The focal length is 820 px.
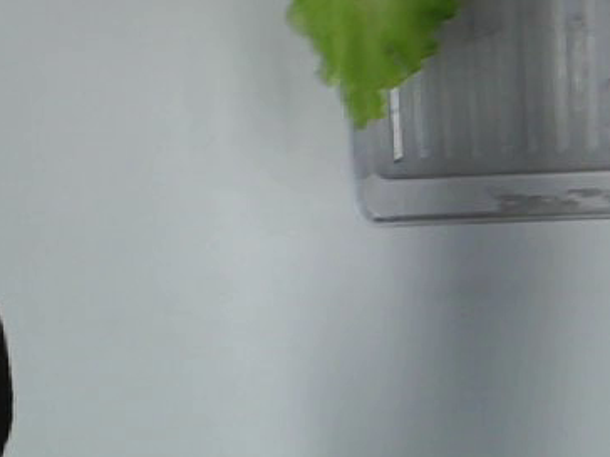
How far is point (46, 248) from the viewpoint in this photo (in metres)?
0.342

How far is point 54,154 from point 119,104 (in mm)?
33

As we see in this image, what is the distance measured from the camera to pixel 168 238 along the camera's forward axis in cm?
33.8

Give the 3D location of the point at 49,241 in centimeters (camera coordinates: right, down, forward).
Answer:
(-10.3, 0.5, 34.1)

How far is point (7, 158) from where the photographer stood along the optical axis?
13.16 inches

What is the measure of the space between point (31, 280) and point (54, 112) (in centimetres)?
6.9

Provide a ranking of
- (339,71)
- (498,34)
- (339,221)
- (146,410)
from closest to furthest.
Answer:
1. (339,71)
2. (498,34)
3. (339,221)
4. (146,410)

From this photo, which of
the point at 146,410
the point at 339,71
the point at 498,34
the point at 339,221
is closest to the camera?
the point at 339,71

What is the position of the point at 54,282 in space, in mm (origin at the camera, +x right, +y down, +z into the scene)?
(-101, 21, 345)

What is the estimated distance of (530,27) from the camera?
311 mm

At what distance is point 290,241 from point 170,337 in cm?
6.3

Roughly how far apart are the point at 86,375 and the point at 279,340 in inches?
3.17

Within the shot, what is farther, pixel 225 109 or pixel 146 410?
pixel 146 410

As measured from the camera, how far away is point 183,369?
0.350 m

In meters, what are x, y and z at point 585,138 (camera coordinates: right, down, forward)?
(0.110, -0.035, 0.320)

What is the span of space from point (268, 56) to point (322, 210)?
0.065 meters

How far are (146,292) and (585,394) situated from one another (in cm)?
18.3

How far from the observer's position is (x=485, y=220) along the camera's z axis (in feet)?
1.081

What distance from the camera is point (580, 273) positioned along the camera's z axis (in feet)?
1.089

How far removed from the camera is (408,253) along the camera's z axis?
334mm

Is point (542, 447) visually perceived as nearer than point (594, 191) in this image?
No

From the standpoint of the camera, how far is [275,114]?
324 mm

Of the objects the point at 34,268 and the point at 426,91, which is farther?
the point at 34,268
